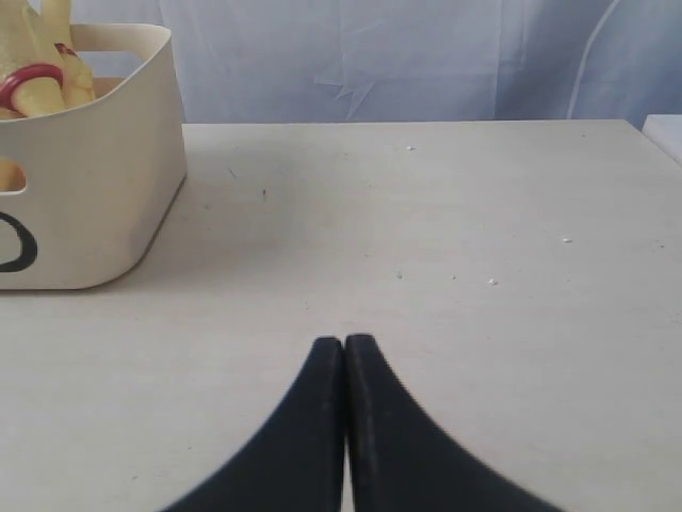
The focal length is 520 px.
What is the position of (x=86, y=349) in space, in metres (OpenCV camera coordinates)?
(-0.176, 0.080, 0.369)

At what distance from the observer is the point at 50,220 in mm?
368

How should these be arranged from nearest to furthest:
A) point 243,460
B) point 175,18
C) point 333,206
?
point 243,460, point 333,206, point 175,18

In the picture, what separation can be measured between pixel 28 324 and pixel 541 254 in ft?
1.346

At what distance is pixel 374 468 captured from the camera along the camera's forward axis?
0.226 ft

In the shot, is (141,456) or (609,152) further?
(609,152)

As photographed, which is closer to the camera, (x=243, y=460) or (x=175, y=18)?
(x=243, y=460)

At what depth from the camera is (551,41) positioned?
0.755 m

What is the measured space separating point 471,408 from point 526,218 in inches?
9.32

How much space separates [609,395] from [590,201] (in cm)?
25.0

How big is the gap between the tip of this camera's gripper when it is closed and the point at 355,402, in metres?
0.029

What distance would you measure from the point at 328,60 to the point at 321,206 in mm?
327

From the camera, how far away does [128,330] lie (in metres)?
0.384

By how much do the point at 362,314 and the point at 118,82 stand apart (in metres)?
0.374

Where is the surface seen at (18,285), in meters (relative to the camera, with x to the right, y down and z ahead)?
(-0.246, 0.039, 0.407)

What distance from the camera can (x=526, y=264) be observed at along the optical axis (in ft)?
1.453

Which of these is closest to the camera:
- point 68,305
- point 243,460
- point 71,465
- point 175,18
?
point 243,460

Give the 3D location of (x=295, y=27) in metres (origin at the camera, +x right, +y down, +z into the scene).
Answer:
(-0.062, -0.290, 0.739)

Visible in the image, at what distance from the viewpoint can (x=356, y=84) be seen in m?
0.784

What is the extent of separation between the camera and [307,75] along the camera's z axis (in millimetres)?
775

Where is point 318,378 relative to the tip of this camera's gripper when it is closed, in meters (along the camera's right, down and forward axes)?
(-0.006, -0.007, -0.024)

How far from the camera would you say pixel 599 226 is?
488 millimetres

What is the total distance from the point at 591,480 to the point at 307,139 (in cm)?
48.7

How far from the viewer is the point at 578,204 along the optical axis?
0.521 metres

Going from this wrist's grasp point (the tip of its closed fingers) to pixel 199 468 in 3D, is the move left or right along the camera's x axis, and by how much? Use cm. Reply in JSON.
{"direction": "left", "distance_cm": 7.9}

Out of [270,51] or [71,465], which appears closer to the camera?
[71,465]

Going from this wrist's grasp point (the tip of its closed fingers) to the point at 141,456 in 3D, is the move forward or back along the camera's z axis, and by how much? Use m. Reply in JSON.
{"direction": "forward", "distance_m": 0.181}
